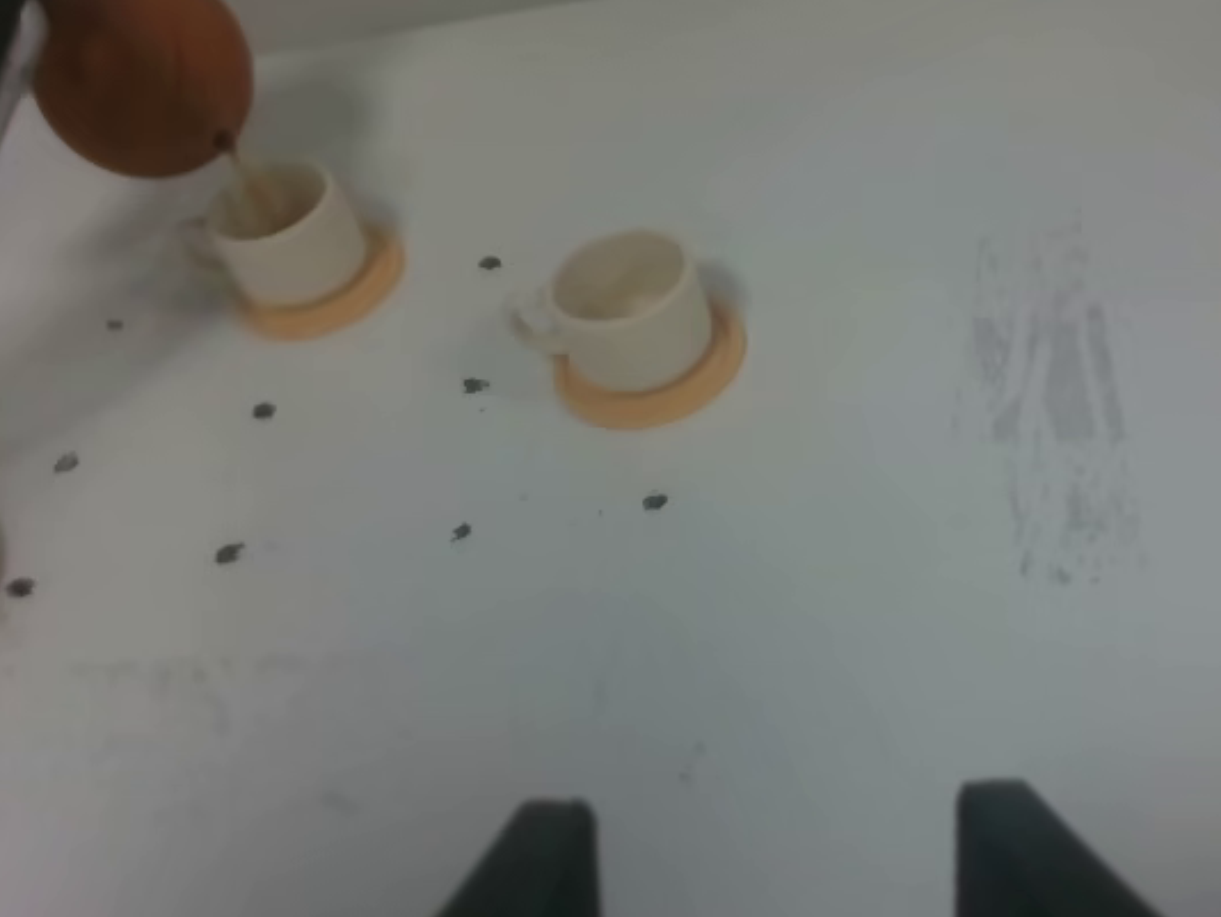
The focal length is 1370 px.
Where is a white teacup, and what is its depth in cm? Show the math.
Pixel: (627, 307)
Edges: (568, 256), (678, 376)
Size in pixels = sqrt((678 - 568)^2 + (376 - 256)^2) = 163 px
Physical size ≈ 6.1 cm
Distance from the camera = focal length * physical size / size in pixels = 1370 * 6.1 / 163 = 51.3 cm
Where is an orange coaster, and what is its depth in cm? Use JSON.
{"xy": [602, 408], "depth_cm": 50.6}
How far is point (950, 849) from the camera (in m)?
0.373
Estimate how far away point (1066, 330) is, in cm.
48.9
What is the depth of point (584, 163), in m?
0.618
